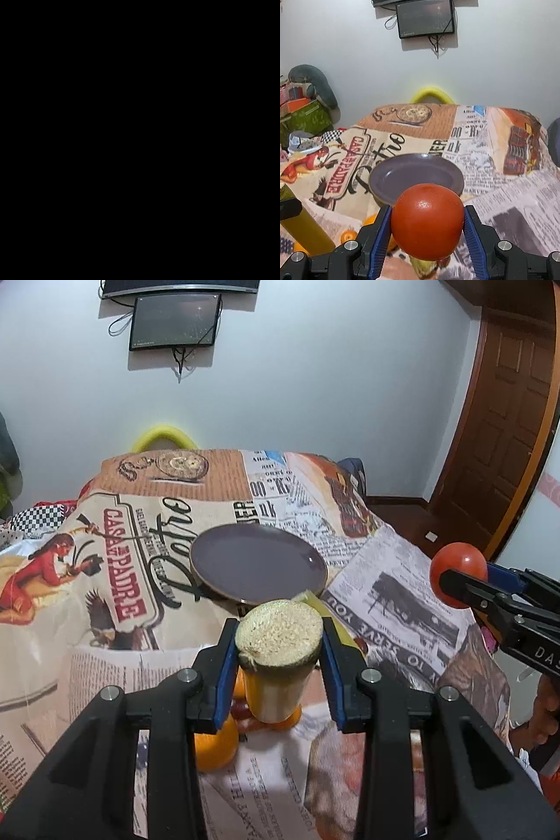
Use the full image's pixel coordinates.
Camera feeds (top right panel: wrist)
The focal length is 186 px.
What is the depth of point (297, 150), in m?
0.695
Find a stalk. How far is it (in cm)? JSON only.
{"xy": [307, 229], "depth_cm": 15.5}
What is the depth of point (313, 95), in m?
1.356
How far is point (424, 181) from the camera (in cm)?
39.0
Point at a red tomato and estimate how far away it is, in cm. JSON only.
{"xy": [428, 221], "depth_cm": 9.9}
